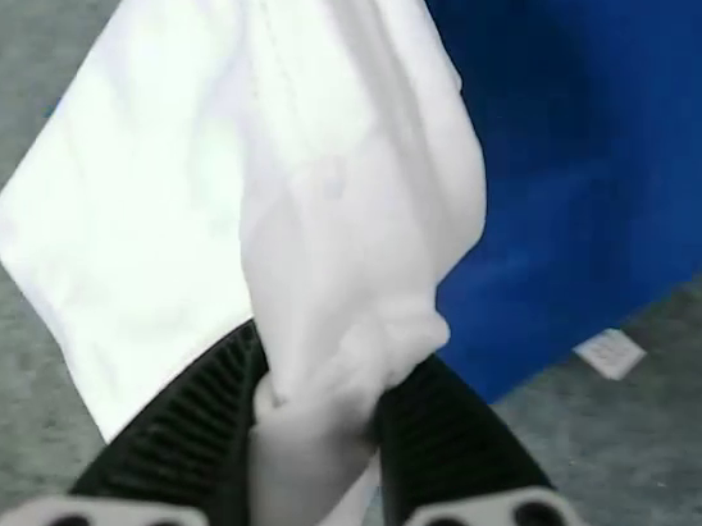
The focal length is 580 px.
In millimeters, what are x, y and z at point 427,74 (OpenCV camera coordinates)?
(14, -34, 106)

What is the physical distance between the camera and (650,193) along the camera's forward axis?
0.171 metres

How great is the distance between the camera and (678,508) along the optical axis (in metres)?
0.212

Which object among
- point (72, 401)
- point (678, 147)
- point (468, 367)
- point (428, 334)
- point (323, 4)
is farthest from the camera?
point (72, 401)

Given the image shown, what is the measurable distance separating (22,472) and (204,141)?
0.617ft

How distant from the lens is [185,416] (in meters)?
0.097

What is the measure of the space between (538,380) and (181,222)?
138 mm

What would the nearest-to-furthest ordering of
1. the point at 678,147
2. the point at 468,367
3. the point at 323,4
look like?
the point at 323,4, the point at 678,147, the point at 468,367

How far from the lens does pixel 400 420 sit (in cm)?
10.0

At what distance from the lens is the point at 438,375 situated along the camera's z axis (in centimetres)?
11.2

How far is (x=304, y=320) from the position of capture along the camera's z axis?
0.368 feet

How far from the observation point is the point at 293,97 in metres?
0.104

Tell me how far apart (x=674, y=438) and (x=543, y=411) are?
0.046m

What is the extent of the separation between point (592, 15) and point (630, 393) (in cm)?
12.5

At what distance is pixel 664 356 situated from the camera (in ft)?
0.647

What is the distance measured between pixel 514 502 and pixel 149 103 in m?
0.098

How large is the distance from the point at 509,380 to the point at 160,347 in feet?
0.363

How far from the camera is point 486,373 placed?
188 millimetres

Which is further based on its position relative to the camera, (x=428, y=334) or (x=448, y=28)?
(x=448, y=28)

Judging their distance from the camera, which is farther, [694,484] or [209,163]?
[694,484]

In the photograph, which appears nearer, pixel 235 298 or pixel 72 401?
pixel 235 298

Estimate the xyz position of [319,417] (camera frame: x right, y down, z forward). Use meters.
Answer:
(-0.006, 0.029, 0.108)

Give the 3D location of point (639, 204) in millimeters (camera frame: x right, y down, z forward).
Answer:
(85, -17, 172)
